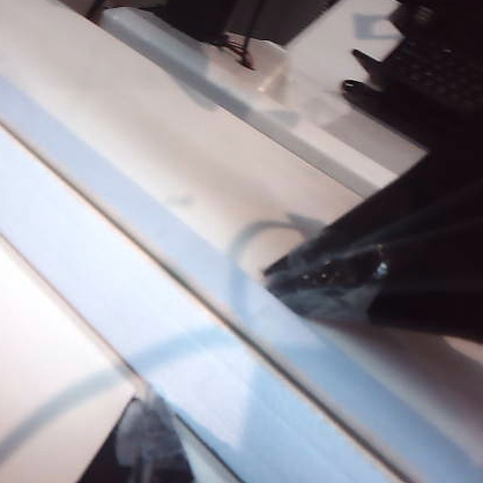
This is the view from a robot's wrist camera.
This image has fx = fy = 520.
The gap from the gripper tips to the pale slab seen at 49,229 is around 45 millimetres.
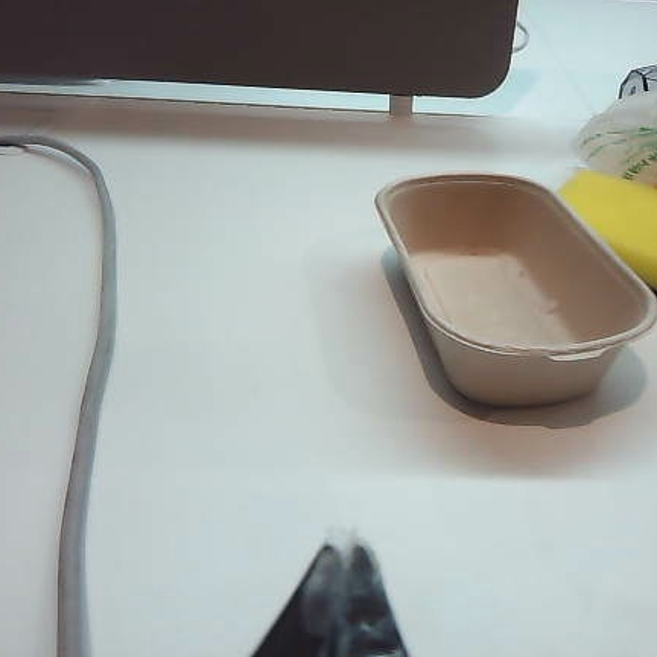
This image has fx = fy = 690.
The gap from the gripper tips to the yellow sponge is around 355 millimetres.
